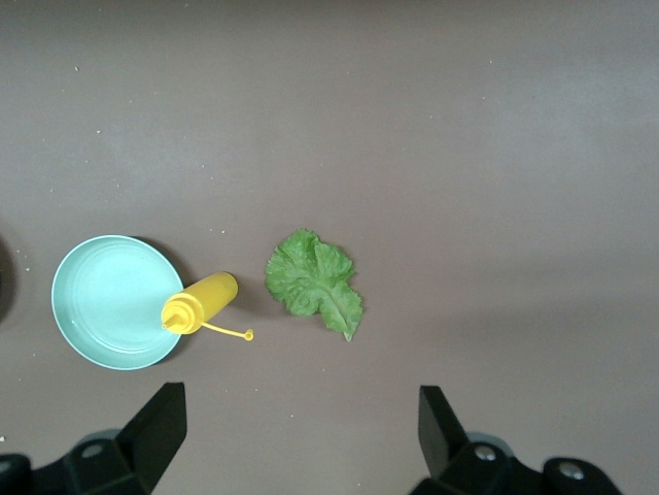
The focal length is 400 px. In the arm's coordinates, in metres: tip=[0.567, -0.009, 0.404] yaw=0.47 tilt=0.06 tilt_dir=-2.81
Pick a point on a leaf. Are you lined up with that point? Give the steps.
Leaf: at (310, 272)
Going straight down, the gripper lands at: (337, 262)
Offset right in the picture ≈ -0.039 m
Offset up in the picture ≈ -0.015 m
Picture right, in the arm's axes = (cos(yaw), sin(yaw)) = (cos(0.47), sin(0.47)) = (0.892, 0.453)
Picture up, in the arm's axes = (-sin(yaw), cos(yaw)) = (-0.453, 0.892)
Move = offset right · picture right + offset up · picture up = -0.039 · (0.892, 0.453) + (-0.015) · (-0.453, 0.892) = (-0.028, -0.031) m
Target = tip + move = (0.567, -0.009) + (-0.028, -0.031) = (0.539, -0.040) m
Length of the move = √((-0.028)² + (-0.031)²) = 0.042 m
Lined up (within 0.02 m)? 0.042 ≥ 0.02, so no
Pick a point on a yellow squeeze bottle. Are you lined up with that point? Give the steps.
Yellow squeeze bottle: at (193, 306)
Going straight down, the gripper lands at: (337, 262)
Offset right in the picture ≈ -0.154 m
Offset up in the picture ≈ -0.030 m
Picture right, in the arm's axes = (cos(yaw), sin(yaw)) = (cos(0.47), sin(0.47)) = (0.892, 0.453)
Picture up, in the arm's axes = (-sin(yaw), cos(yaw)) = (-0.453, 0.892)
Move = offset right · picture right + offset up · picture up = -0.154 · (0.892, 0.453) + (-0.030) · (-0.453, 0.892) = (-0.124, -0.097) m
Target = tip + move = (0.567, -0.009) + (-0.124, -0.097) = (0.443, -0.106) m
Length of the move = √((-0.124)² + (-0.097)²) = 0.157 m
Lined up (within 0.02 m)? 0.157 ≥ 0.02, so no
